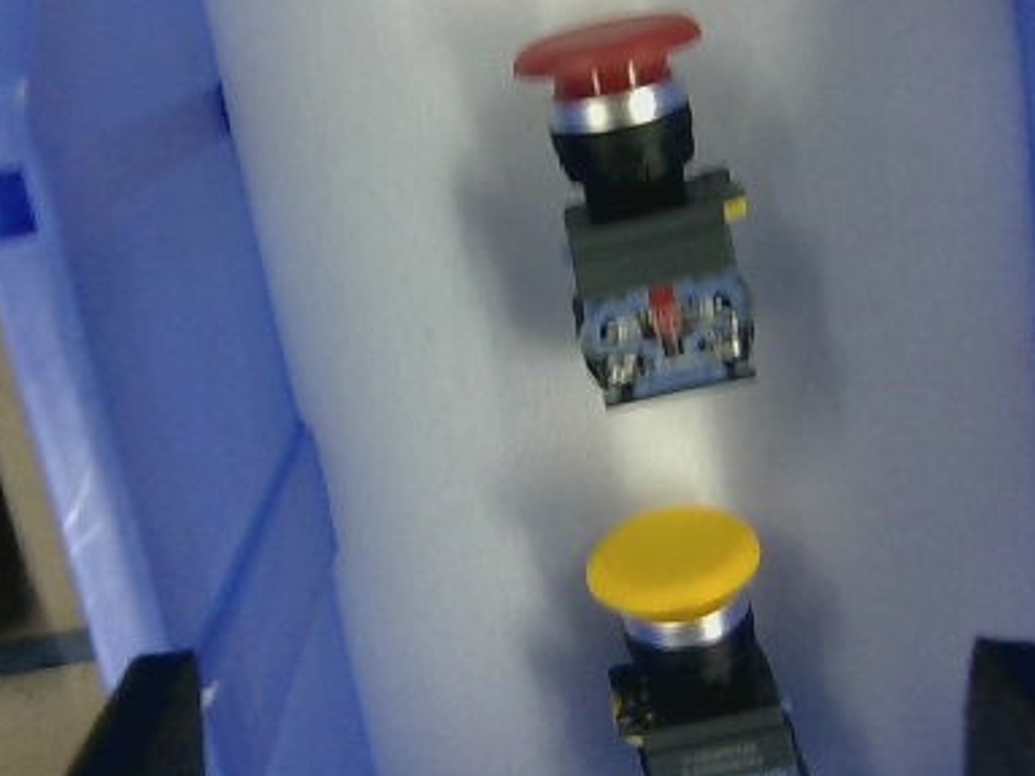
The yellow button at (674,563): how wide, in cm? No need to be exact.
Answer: About 4cm.
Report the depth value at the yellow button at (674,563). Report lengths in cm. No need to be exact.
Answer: About 28cm.
